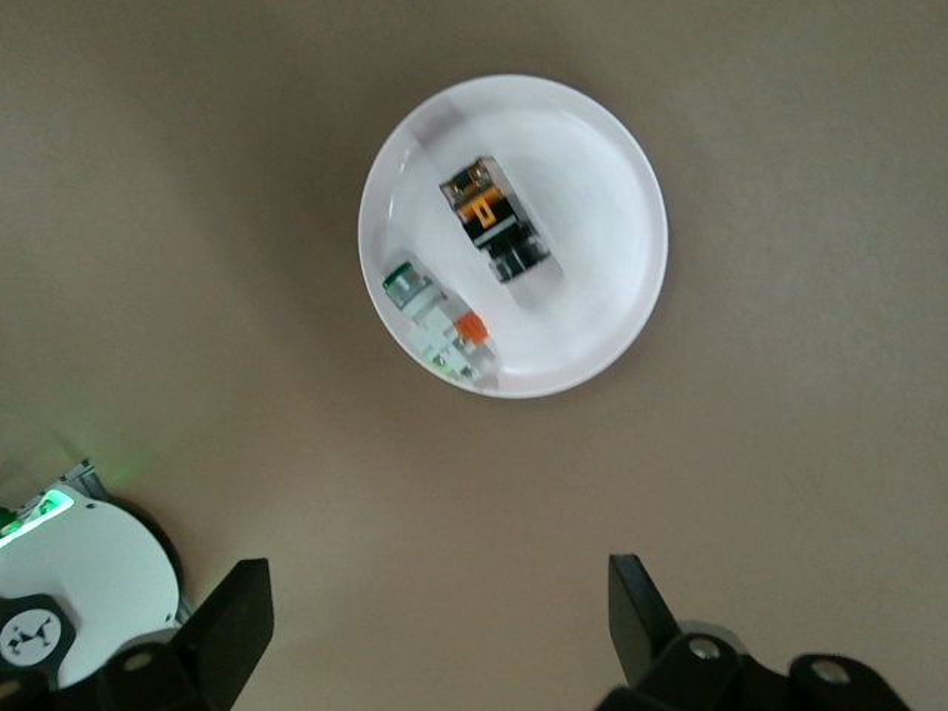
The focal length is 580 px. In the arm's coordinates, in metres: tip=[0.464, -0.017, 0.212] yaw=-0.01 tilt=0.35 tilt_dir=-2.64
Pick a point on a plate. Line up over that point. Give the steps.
Plate: pixel (560, 322)
Spot straight below the gripper: (557, 364)
Offset right in the picture ≈ 0.001 m
Offset up in the picture ≈ 0.026 m
Picture right, in the arm's axes = (cos(yaw), sin(yaw)) = (cos(-0.01), sin(-0.01)) = (1.000, -0.010)
Picture up, in the arm's axes = (-sin(yaw), cos(yaw)) = (0.010, 1.000)
Move = offset right × picture right + offset up × picture up = 0.001 × (1.000, -0.010) + 0.026 × (0.010, 1.000) = (0.001, 0.026) m
Goal = tip + move = (0.464, -0.017) + (0.001, 0.026) = (0.465, 0.009) m
Distance to move = √(0.001² + 0.026²) = 0.026 m
Lined up before the move (within 0.02 m)? 0.026 ≥ 0.02, so no
